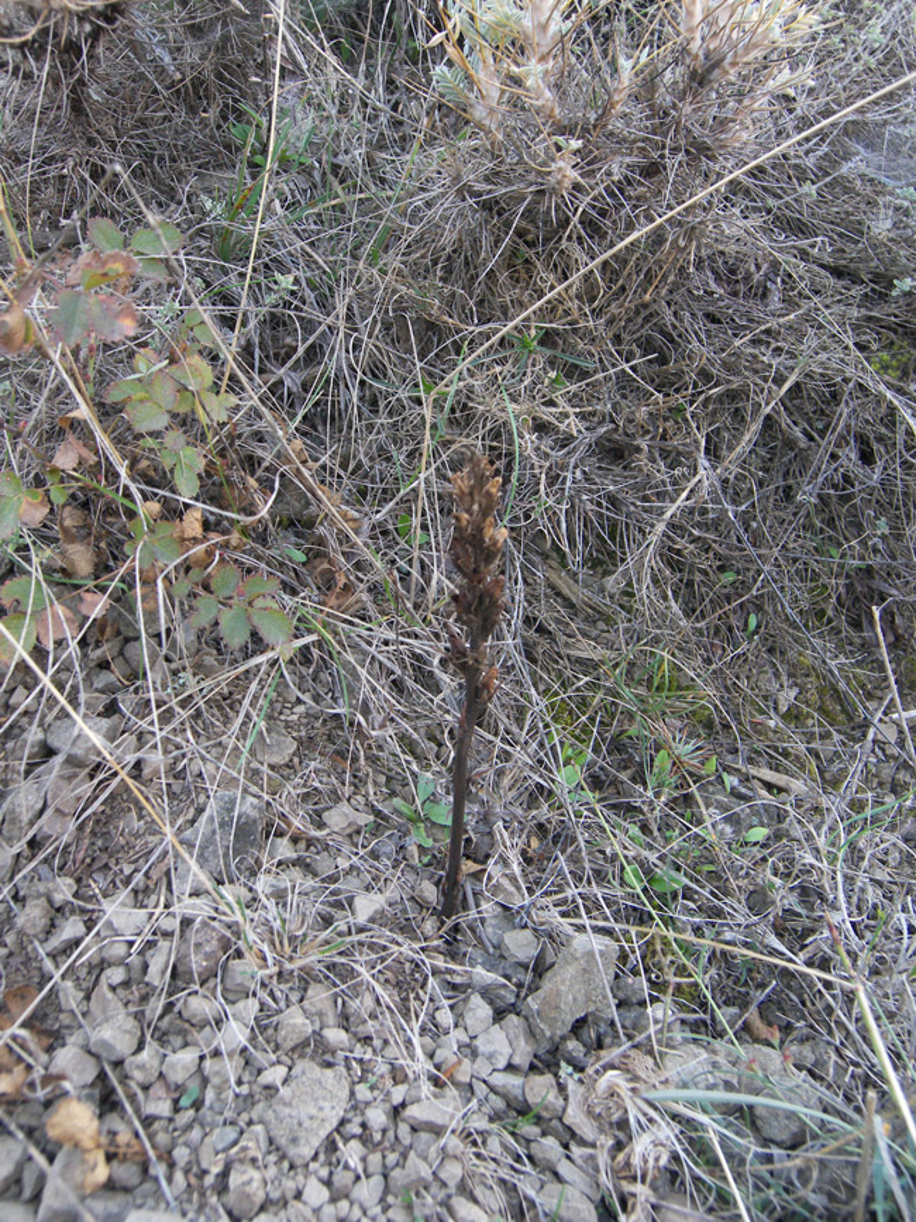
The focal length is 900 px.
The dark brown stalk is how far from the camera?
Answer:
408 mm
Is the point at <681, 533> nearer to the camera than the low green seedling at <423, 811>, or the other way round?
Answer:
the low green seedling at <423, 811>
Which is nearest the camera out of the point at <546, 268> and the green leaf at <90, 317>?
Answer:
the green leaf at <90, 317>
Give me the range from the camera to the point at <887, 377>.
Answer:
664 mm
Estimate the true distance between the low green seedling at <423, 811> and the green leaf at <90, 317>.
Answer:
313 mm
Depth to the point at <4, 853>, please.
Answer:
457 mm
